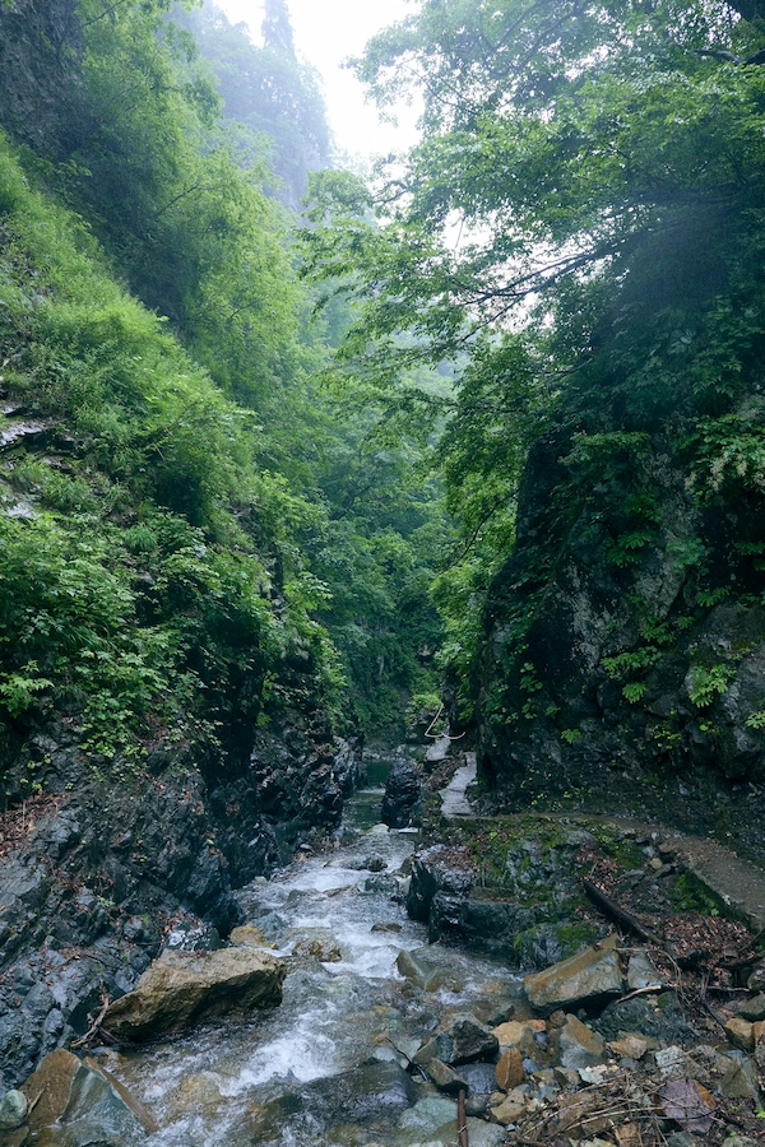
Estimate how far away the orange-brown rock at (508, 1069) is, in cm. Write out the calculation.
Endpoints: (510, 1047), (510, 1089)
Actual size ≈ 34.1 cm
Size in pixels = 1089 - 1047 = 42 px
Focal length ≈ 600 px
Depth = focal length · actual size / size in pixels = 600 · 34.1 / 42 = 487.1 cm
